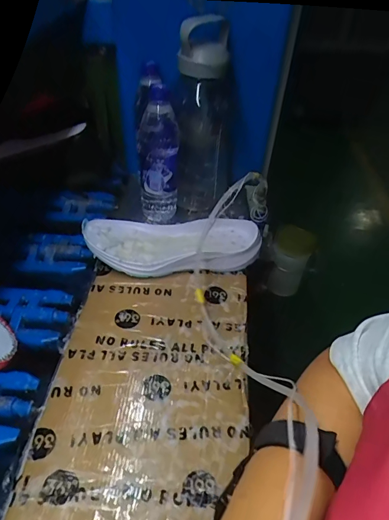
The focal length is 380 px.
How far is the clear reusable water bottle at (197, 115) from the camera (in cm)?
64.5
